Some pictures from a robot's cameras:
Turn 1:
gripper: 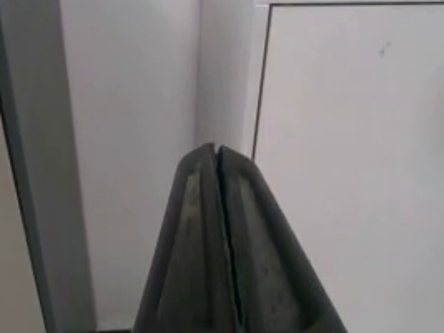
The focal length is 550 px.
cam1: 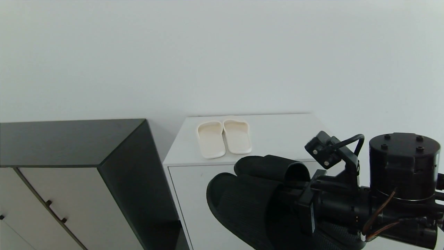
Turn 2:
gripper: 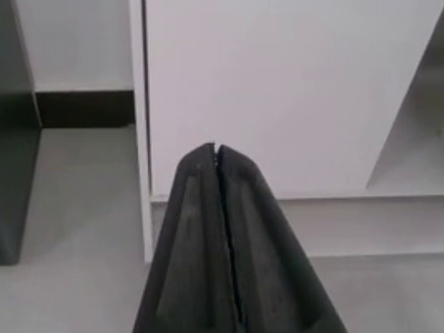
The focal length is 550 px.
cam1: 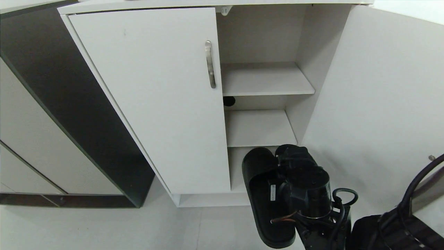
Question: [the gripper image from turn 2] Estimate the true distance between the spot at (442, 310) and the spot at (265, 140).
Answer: About 31.0 centimeters.

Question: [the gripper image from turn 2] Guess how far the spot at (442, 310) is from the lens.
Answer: About 63.0 centimeters.

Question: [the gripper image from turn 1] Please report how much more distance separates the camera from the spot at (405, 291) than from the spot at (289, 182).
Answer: About 9.1 centimeters.

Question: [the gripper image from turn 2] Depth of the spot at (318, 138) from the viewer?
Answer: About 50.0 centimeters.

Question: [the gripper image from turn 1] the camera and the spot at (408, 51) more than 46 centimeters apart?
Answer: No.

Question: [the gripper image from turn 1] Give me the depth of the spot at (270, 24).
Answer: About 33.2 centimeters.

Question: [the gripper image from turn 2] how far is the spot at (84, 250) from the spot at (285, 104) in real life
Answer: About 31.4 centimeters.

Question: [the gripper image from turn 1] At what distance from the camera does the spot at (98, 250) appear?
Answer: About 73.6 centimeters.

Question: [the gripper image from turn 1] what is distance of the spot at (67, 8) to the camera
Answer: About 54.7 centimeters.

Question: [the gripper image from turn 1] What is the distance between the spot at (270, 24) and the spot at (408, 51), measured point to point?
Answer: About 9.3 centimeters.

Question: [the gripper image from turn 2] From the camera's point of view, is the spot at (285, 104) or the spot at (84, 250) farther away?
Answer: The spot at (84, 250).

